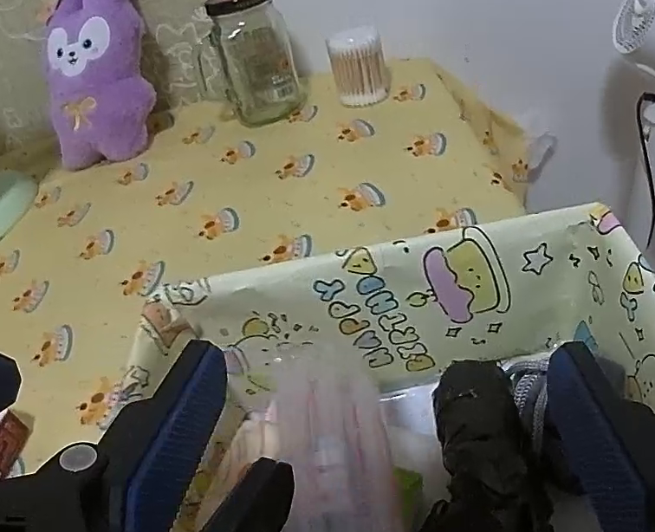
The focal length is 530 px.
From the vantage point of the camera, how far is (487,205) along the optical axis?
0.371 meters

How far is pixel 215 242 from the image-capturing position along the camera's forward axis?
0.409 meters

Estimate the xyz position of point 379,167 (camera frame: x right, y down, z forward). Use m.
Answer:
(0.043, -0.082, 0.441)

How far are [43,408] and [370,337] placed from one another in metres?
0.236

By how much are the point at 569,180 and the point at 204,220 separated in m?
0.589

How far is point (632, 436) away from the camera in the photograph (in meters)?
0.076

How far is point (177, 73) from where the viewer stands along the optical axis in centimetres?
62.5

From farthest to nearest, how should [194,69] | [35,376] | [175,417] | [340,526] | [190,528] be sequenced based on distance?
[194,69]
[35,376]
[190,528]
[340,526]
[175,417]

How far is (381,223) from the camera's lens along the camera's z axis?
0.381 metres

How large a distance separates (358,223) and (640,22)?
39.6cm

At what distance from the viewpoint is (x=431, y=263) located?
0.681 feet

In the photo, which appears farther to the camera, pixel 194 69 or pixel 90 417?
pixel 194 69

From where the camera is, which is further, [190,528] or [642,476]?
[190,528]

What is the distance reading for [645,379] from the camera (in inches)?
6.42

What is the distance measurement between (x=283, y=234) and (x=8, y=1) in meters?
0.509

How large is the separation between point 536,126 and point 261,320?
0.617 m

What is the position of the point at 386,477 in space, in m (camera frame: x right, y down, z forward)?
(0.018, 0.069, 0.163)

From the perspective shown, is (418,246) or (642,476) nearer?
(642,476)

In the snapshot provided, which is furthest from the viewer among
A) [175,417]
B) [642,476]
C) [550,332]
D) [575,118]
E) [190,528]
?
[575,118]

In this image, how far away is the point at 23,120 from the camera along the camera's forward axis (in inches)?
25.28

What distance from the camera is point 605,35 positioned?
610mm

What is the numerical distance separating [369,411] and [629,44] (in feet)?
1.717

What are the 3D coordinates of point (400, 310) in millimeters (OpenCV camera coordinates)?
(30, 19, 221)
